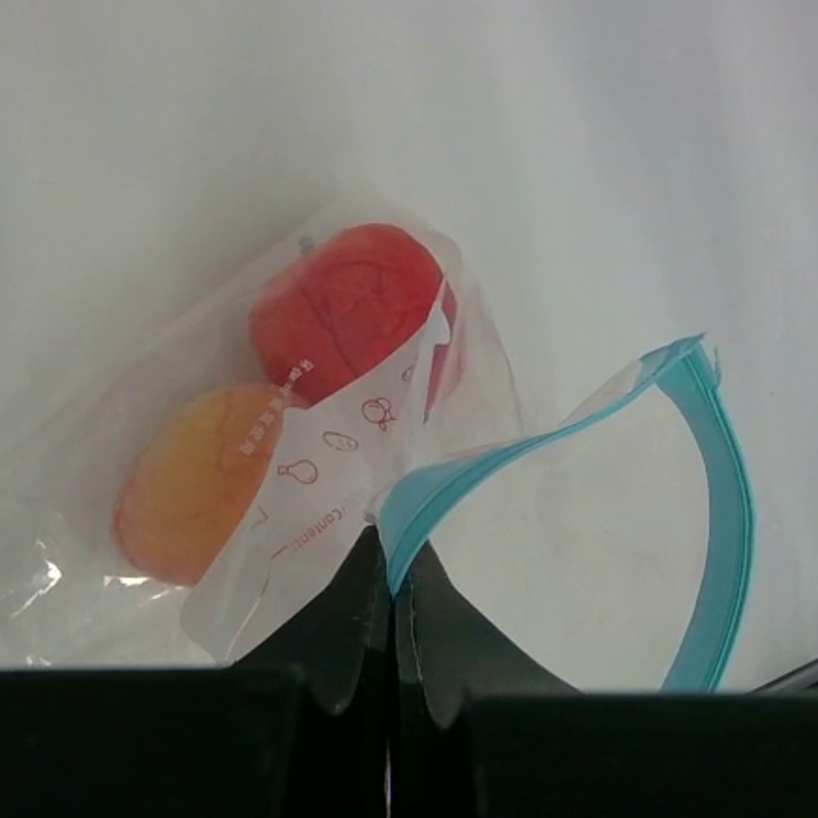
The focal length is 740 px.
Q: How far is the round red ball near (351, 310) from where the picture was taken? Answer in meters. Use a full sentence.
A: The distance from the camera to the round red ball near (351, 310) is 0.220 meters.
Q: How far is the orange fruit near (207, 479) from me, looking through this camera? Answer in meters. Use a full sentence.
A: The z-distance from the camera to the orange fruit near (207, 479) is 0.211 meters.
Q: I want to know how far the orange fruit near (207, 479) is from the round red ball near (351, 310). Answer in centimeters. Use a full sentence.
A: The 3D distance between the orange fruit near (207, 479) and the round red ball near (351, 310) comes to 6.6 centimeters.
